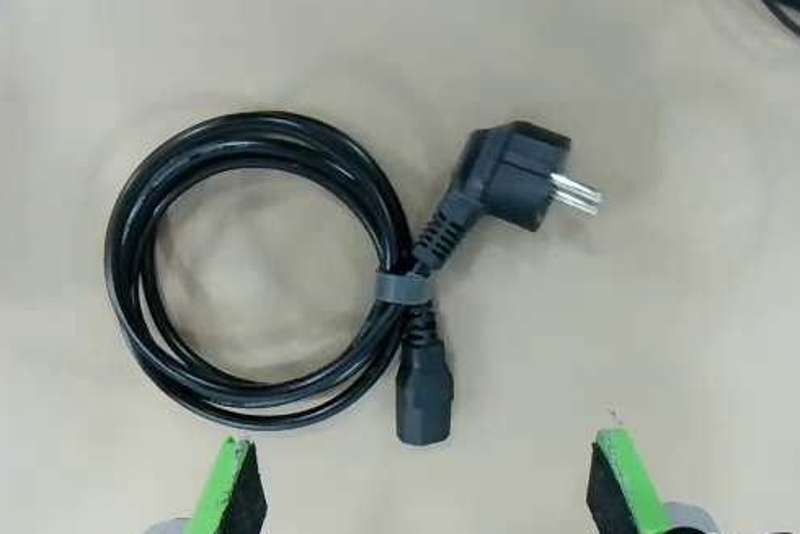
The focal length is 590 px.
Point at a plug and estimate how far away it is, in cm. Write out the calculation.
Location: (510, 177)
Opposite edges: (475, 133), (506, 221)
Apparent size = √((506 - 475)² + (221 - 133)²) = 93 px
True size ≈ 3.3 cm
Depth = focal length · true size / apparent size = 590 · 3.3 / 93 = 20.9 cm
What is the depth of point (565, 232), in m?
0.237
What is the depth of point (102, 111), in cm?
21.5
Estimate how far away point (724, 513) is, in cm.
28.0
